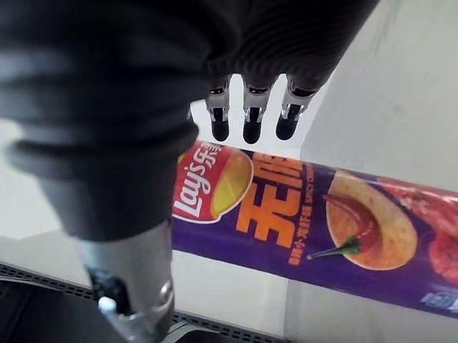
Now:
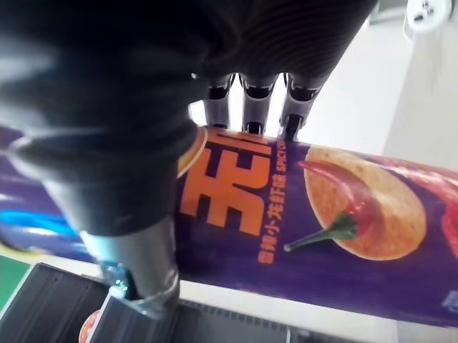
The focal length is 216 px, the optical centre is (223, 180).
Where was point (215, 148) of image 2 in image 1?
moved
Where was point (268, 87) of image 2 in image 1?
on the gripper
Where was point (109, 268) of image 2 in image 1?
on the gripper
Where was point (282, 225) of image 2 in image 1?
moved
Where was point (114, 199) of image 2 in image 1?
on the gripper
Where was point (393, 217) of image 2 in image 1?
moved
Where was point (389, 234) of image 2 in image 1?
moved
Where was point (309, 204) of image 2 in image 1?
moved
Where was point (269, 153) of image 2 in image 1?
moved
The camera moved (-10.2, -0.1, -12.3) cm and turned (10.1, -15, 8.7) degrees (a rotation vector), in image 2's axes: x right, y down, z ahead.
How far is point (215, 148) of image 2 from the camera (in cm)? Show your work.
Match in image 1: it moved, so can't triangulate
Depth by eye ≈ 9.7 cm
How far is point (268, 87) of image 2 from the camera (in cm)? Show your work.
Match in image 1: it moves with the camera, so can't triangulate
Depth by eye ≈ 11.2 cm
